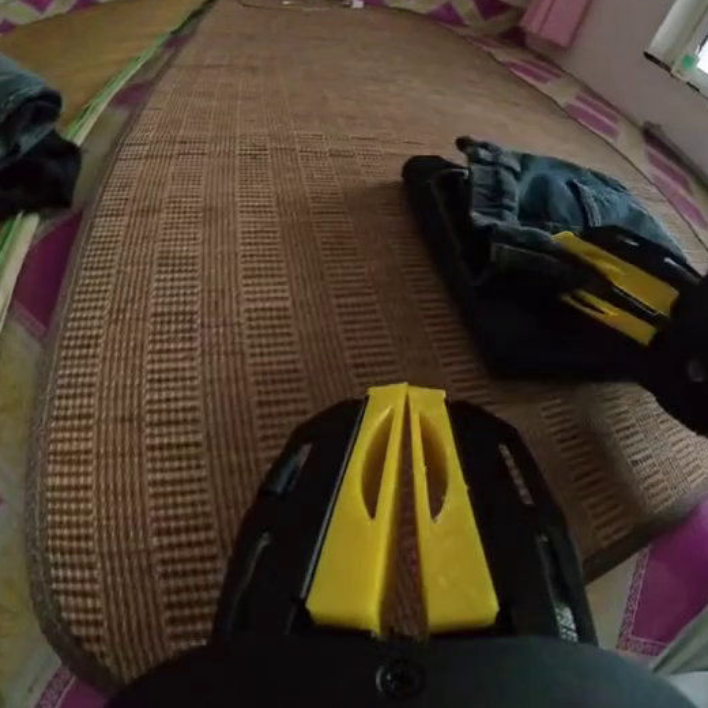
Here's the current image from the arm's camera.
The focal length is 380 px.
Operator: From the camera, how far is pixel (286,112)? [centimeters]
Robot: ~46.9 centimeters
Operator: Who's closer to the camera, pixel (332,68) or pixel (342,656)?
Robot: Pixel (342,656)
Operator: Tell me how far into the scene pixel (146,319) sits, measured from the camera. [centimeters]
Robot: ~25.6 centimeters
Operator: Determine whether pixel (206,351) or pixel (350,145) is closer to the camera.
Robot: Pixel (206,351)
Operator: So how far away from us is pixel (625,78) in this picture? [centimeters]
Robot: ~112.8 centimeters
